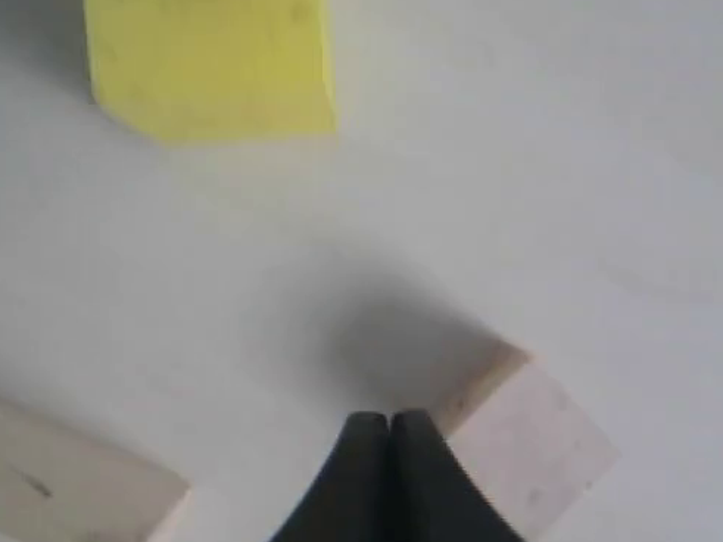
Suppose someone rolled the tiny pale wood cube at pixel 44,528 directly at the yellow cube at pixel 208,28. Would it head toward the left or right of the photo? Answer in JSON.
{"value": "right"}
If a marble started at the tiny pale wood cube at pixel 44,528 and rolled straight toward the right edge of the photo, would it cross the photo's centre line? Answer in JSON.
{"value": "yes"}
